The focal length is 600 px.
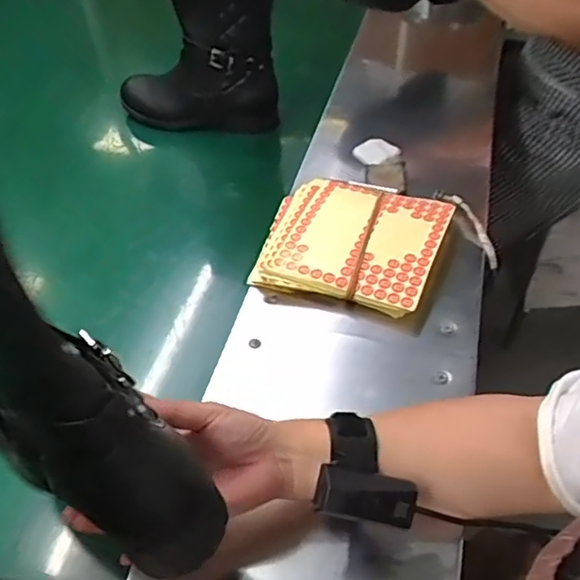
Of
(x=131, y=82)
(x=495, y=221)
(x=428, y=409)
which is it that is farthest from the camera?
(x=495, y=221)

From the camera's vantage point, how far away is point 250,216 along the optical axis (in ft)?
3.43

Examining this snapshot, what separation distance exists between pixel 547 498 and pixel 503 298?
103.7cm

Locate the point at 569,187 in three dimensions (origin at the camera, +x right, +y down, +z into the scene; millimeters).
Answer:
(544, -199, 1171)

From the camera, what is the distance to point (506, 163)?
116.3 centimetres

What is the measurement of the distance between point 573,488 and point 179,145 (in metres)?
0.73

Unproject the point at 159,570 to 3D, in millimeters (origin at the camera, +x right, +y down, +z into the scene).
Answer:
(-77, 165, 352)

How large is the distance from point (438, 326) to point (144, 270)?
0.35 metres

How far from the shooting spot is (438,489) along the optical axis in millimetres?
456

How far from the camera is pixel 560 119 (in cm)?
110.6

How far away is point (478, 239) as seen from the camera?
2.311ft

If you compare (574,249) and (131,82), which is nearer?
(131,82)

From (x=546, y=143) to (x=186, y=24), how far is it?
2.305 feet

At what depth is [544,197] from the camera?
118.5 centimetres

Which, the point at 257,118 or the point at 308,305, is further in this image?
the point at 257,118

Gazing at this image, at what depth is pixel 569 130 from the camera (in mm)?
1100

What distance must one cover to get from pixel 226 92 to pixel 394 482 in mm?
638

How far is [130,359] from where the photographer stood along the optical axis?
66.1 cm

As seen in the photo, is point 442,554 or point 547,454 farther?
point 442,554

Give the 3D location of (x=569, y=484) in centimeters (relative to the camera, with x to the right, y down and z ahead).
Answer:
(20.2, 14.0, 43.4)

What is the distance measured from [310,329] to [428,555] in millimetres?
233

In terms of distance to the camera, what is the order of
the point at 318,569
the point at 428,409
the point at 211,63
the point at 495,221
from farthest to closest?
the point at 495,221, the point at 211,63, the point at 318,569, the point at 428,409

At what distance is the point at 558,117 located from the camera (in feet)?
3.63
